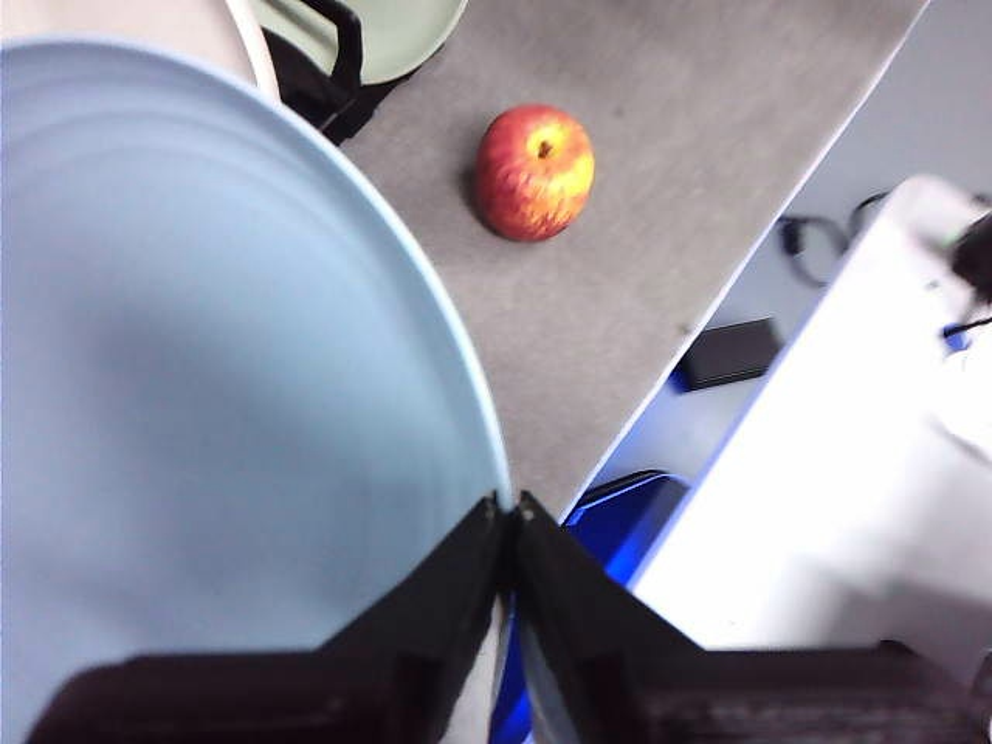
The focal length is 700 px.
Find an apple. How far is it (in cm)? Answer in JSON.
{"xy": [535, 163], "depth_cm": 39.4}
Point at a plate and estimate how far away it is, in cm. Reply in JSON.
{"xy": [250, 419], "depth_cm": 16.6}
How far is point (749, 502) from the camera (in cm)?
42.1
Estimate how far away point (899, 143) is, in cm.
109.6
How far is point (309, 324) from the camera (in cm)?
15.4
